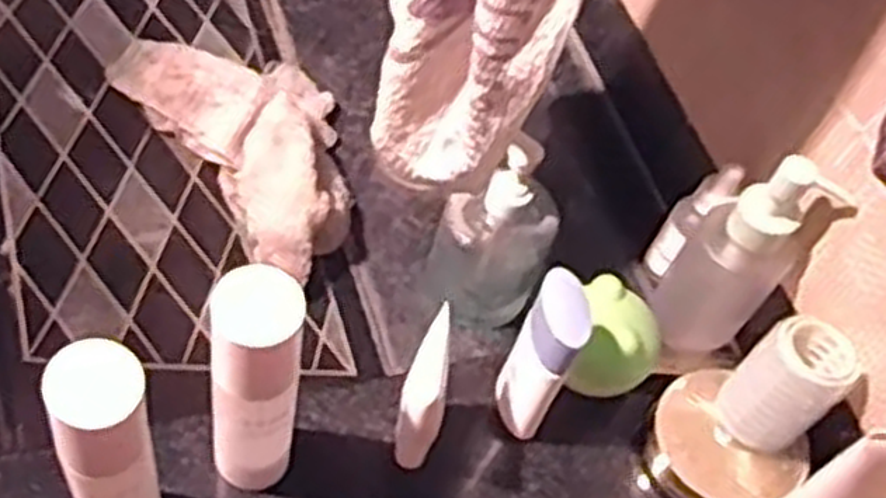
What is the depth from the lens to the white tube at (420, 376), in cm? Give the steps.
Edges: (443, 301), (413, 469)
True size parallel to the image plane ≈ 9.1 cm
Size in pixels = √((443 - 413)² + (469 - 301)²) = 171 px
Focal length ≈ 1050 px
Depth = focal length · true size / size in pixels = 1050 · 9.1 / 171 = 55.9 cm
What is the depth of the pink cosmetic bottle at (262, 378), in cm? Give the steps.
Edges: (256, 264), (256, 490)
True size parallel to the image plane ≈ 11.0 cm
Size in pixels = 490 - 264 = 226 px
Depth = focal length · true size / size in pixels = 1050 · 11.0 / 226 = 51.1 cm
